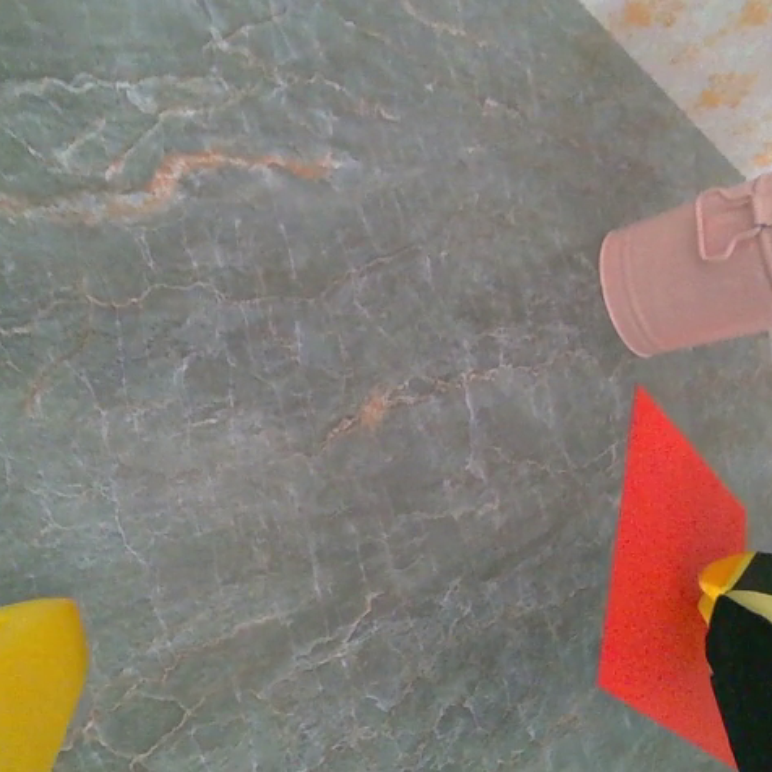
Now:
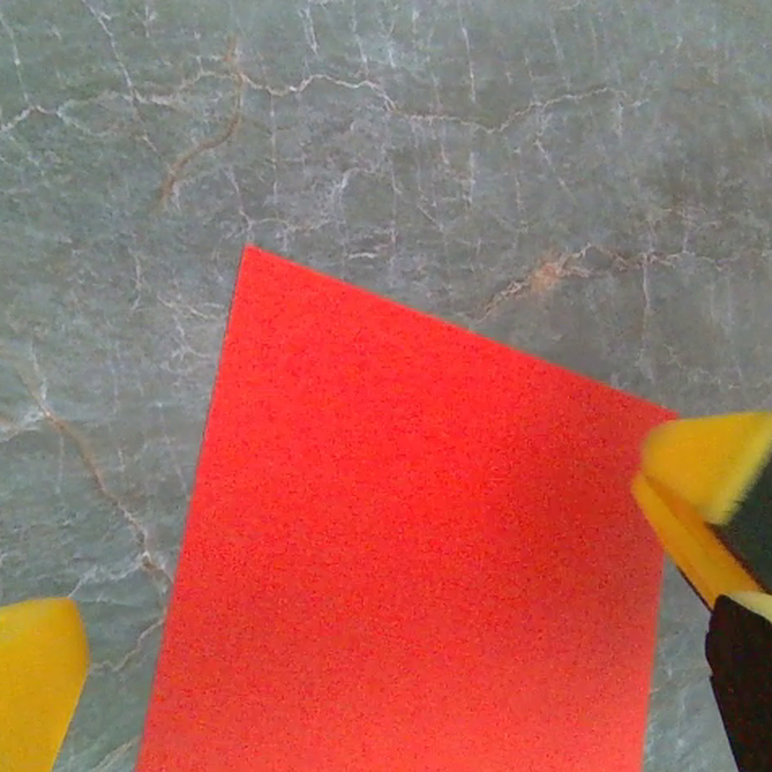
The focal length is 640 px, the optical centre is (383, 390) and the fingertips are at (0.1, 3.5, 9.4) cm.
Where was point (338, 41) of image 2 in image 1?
[171, 255]
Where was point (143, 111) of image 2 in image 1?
[6, 341]
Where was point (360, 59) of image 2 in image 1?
[192, 266]
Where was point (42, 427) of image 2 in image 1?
out of view
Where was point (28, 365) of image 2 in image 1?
out of view
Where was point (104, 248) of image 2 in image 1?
out of view
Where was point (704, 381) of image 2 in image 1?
[534, 471]
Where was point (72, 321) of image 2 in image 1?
out of view
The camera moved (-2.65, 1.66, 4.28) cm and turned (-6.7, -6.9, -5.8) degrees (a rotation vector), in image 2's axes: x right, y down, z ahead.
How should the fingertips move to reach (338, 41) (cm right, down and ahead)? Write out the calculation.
Match in image 1: (171, 255)
Lens distortion: small
With the camera's turn undone = (171, 255) rotated by (6.7, 6.9, 5.8) degrees = (266, 163)
Parallax in y = 163 - 41 = 122 px
Pixels from centre = 163 - 390 = -227 px
Depth = (focal length × move down - pixels from centre × move ahead) / parallax = (640 × 1.66 - (-227) × 4.28) / 122 = (1062.4 - (-971.56)) / 122 = 2033.96 / 122 = 16.7 cm
Right of the camera ≈ -1.2 cm
Down from the camera ≈ -9.3 cm
From the fingertips = (right, down, depth) - fingertips = (-1.2, -9.3, 16.7) - (0.1, 3.5, 9.4) = (-1.3, -12.8, 7.3) cm
Between the fingers? no
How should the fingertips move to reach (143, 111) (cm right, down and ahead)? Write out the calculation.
Match in image 1: (6, 341)
Lens distortion: small
With the camera's turn undone = (6, 341) rotated by (6.7, 6.9, 5.8) degrees = (108, 237)
Parallax in y = 237 - 111 = 126 px
Pixels from centre = 237 - 390 = -153 px
Depth = (focal length × move down - pixels from centre × move ahead) / parallax = (640 × 1.66 - (-153) × 4.28) / 126 = (1062.4 - (-654.84)) / 126 = 1717.24 / 126 = 13.6 cm
Right of the camera = (x - centre x) × depth / focal length = (143 - 383) × 13.6 / 640 = -5.1 cm
Down from the camera = (y - centre y) × depth / focal length = (111 - 390) × 13.6 / 640 = -5.9 cm
From the fingertips = (right, down, depth) - fingertips = (-5.1, -5.9, 13.6) - (0.1, 3.5, 9.4) = (-5.2, -9.4, 4.2) cm
Between the fingers? no
